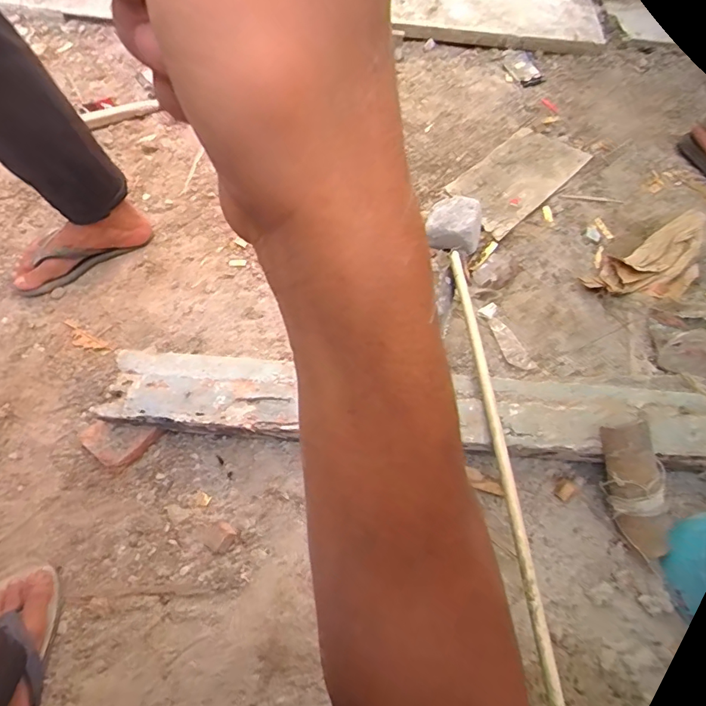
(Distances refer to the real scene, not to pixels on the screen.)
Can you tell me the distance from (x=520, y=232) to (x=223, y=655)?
0.85m

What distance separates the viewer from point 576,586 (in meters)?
0.63

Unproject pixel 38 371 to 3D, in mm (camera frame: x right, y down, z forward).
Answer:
(-510, 30, 755)

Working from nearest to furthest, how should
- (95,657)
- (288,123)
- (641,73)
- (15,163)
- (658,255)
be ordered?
(288,123)
(95,657)
(15,163)
(658,255)
(641,73)

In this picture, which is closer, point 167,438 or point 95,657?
point 95,657

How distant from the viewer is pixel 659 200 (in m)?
0.98

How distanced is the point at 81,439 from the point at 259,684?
0.41m

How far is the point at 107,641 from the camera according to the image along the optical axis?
57.0 centimetres

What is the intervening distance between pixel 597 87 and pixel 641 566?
45.33 inches

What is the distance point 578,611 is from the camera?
592 mm

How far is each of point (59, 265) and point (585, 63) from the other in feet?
4.51

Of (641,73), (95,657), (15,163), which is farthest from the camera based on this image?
(641,73)

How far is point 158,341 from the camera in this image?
0.77m

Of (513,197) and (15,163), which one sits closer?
(15,163)

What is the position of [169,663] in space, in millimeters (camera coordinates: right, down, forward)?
(-220, 372, 558)

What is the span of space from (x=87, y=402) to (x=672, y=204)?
118.0 cm

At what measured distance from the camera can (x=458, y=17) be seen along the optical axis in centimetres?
128.2

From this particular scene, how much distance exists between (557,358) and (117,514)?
2.370 ft

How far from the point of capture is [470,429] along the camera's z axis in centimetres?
64.7

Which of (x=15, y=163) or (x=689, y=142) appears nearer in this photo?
(x=15, y=163)

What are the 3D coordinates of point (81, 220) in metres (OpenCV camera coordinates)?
(-0.455, -0.221, 0.779)

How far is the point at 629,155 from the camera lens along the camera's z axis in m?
1.07

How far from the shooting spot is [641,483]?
0.62 meters
